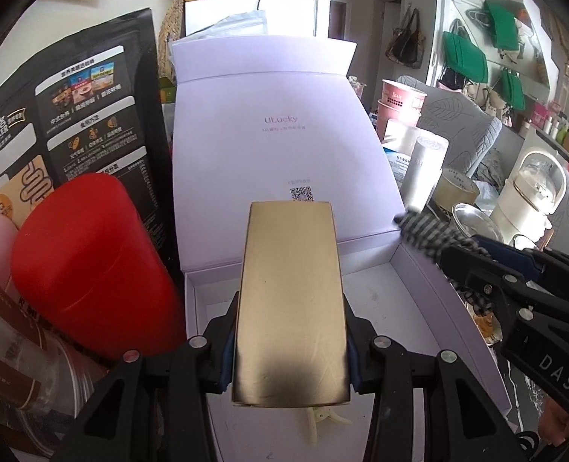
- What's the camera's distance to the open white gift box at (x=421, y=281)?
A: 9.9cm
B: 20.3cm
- B
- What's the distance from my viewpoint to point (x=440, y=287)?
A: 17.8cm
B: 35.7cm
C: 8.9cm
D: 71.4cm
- A
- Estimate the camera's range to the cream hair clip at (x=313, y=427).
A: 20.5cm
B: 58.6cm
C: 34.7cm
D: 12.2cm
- D
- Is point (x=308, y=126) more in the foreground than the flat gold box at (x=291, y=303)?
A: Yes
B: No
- B
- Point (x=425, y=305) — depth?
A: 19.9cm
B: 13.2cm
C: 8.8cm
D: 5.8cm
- A
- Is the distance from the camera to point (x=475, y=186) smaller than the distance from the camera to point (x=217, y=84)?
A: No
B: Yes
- A
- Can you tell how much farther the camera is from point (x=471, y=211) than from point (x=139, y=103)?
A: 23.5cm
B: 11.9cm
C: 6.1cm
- B
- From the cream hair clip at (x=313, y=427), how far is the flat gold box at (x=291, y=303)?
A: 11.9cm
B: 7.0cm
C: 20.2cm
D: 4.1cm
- A
